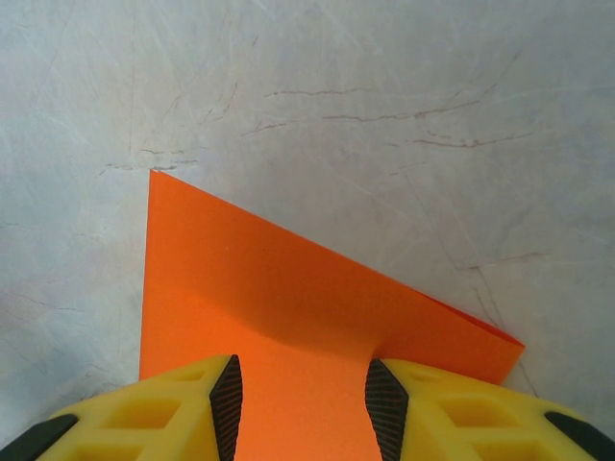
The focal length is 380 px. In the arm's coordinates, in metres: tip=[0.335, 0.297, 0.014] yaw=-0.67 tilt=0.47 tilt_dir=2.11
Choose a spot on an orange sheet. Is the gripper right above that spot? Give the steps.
Orange sheet: at (237, 285)
Going straight down, the gripper lands at: (317, 362)
Offset right in the picture ≈ -0.023 m
Offset up in the picture ≈ 0.018 m
Picture right, in the arm's axes = (cos(yaw), sin(yaw)) = (cos(-0.67), sin(-0.67)) = (0.784, -0.621)
Picture up, in the arm's axes = (-sin(yaw), cos(yaw)) = (0.621, 0.784)
Move = offset right · picture right + offset up · picture up = -0.023 · (0.784, -0.621) + 0.018 · (0.621, 0.784) = (-0.007, 0.028) m
Target = tip + move = (0.335, 0.297) + (-0.007, 0.028) = (0.328, 0.325) m
Distance to move = √((-0.007)² + 0.028²) = 0.029 m
Lined up (within 0.02 m)? 0.029 ≥ 0.02, so no
